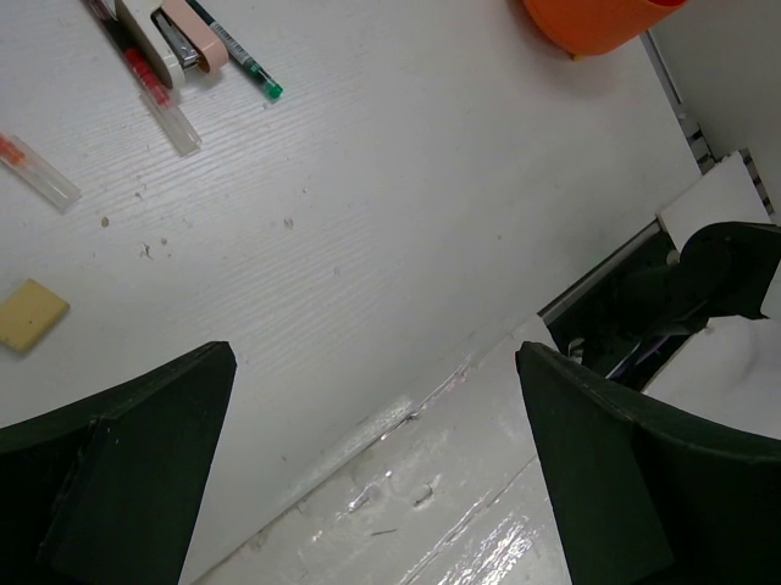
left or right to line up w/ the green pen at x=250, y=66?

From what I can see, left.

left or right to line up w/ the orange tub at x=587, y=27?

From what I can see, right.

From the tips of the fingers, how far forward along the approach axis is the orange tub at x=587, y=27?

Still 361 mm.

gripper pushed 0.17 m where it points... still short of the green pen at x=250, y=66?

Yes.

